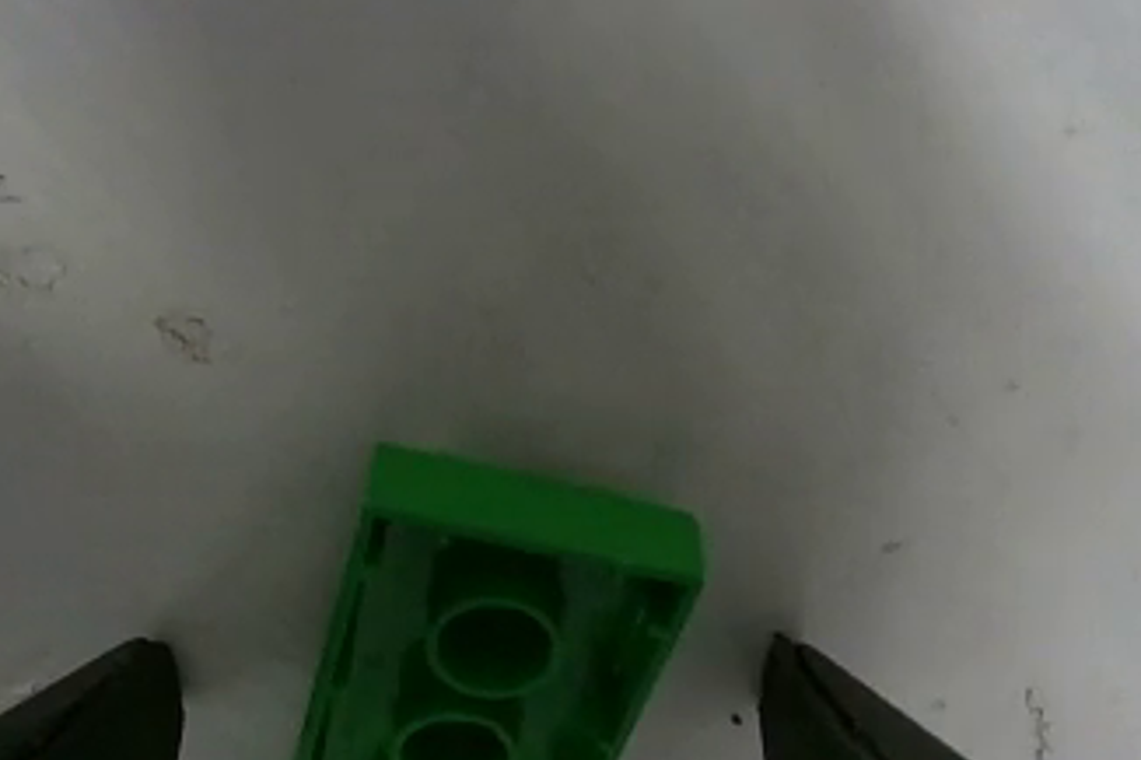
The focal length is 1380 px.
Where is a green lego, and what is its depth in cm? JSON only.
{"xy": [512, 604], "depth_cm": 12.9}
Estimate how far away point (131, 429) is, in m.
0.129
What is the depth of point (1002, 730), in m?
0.154
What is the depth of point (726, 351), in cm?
12.3
